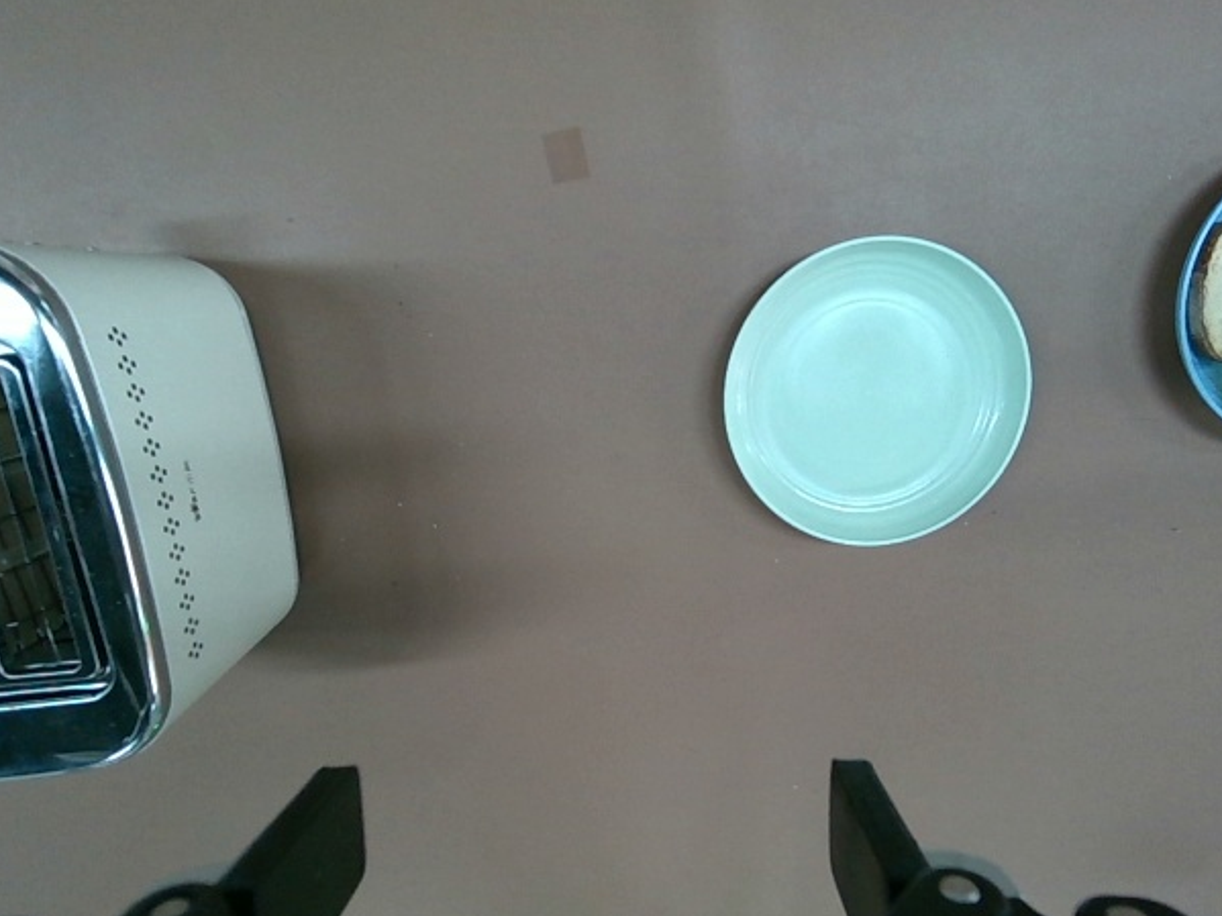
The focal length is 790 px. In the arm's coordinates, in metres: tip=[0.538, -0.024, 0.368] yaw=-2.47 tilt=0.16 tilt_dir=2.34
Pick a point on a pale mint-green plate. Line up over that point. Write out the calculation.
Pale mint-green plate: at (878, 372)
Going straight down, the gripper lands at: (626, 438)
Gap right in the picture ≈ 0.166 m
Gap up in the picture ≈ 0.040 m
Picture right, in the arm's axes = (cos(yaw), sin(yaw)) = (cos(-2.47), sin(-2.47)) = (-0.783, -0.622)
Picture up, in the arm's axes = (-sin(yaw), cos(yaw)) = (0.622, -0.783)
Move = gap right × picture right + gap up × picture up = 0.166 × (-0.783, -0.622) + 0.040 × (0.622, -0.783) = (-0.105, -0.135) m
Goal = tip + move = (0.538, -0.024) + (-0.105, -0.135) = (0.433, -0.159) m
Length of the move = √((-0.105)² + (-0.135)²) = 0.171 m
Lined up already (within 0.02 m)? 0.171 ≥ 0.02, so no
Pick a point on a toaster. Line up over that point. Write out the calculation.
Toaster: at (143, 543)
Going straight down, the gripper lands at: (626, 438)
Gap right in the picture ≈ -0.222 m
Gap up in the picture ≈ -0.011 m
Picture right, in the arm's axes = (cos(yaw), sin(yaw)) = (cos(-2.47), sin(-2.47)) = (-0.783, -0.622)
Picture up, in the arm's axes = (-sin(yaw), cos(yaw)) = (0.622, -0.783)
Move = gap right × picture right + gap up × picture up = -0.222 × (-0.783, -0.622) + (-0.011) × (0.622, -0.783) = (0.167, 0.147) m
Goal = tip + move = (0.538, -0.024) + (0.167, 0.147) = (0.705, 0.123) m
Length of the move = √(0.167² + 0.147²) = 0.222 m
Lined up already (within 0.02 m)? 0.222 ≥ 0.02, so no
